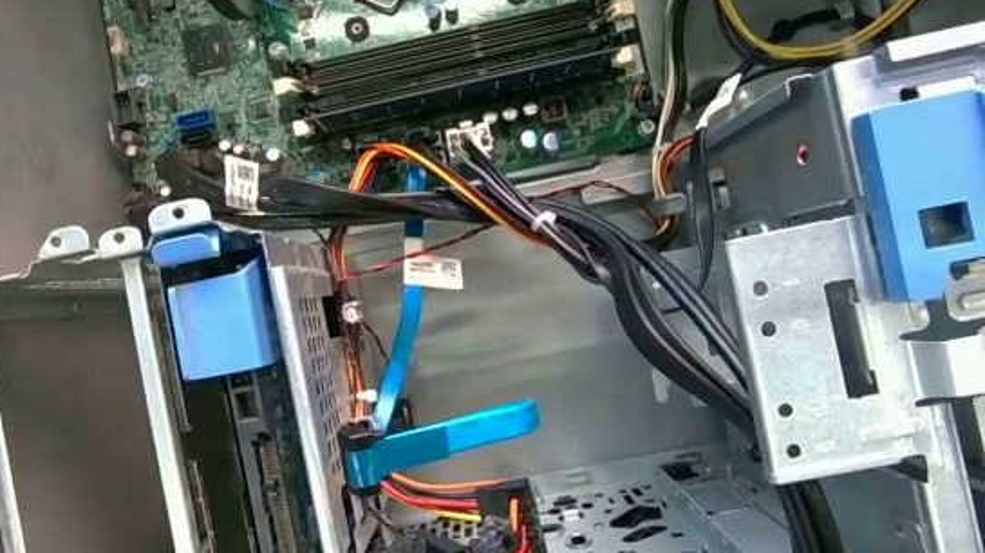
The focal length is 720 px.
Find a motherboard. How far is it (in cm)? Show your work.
Pixel: (311, 2)
Opposite edges: (104, 17), (636, 2)
Size in the image = √((636 - 104)² + (17 - 2)²) = 532 px
Actual size ≈ 24.4 cm
Depth = focal length × actual size / size in the image = 720 × 24.4 / 532 = 33.0 cm
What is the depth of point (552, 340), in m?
0.34
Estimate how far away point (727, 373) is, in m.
0.23
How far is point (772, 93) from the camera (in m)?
0.19
